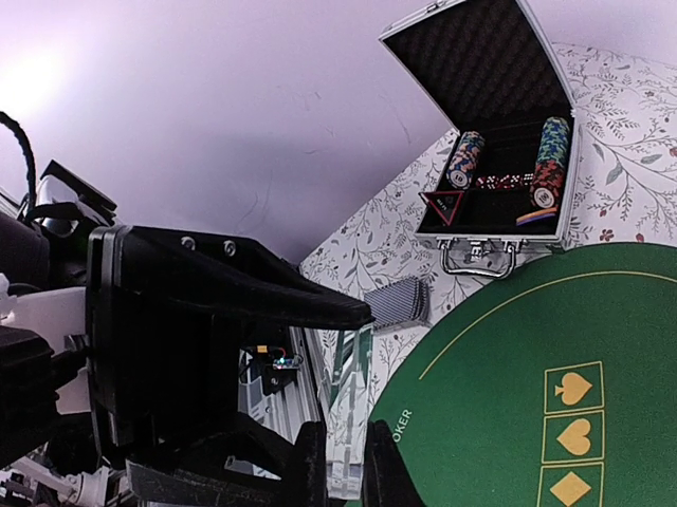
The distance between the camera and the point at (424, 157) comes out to 634 millimeters.
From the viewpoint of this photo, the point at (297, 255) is 788 millimeters away.
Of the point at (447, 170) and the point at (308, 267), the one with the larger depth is the point at (308, 267).
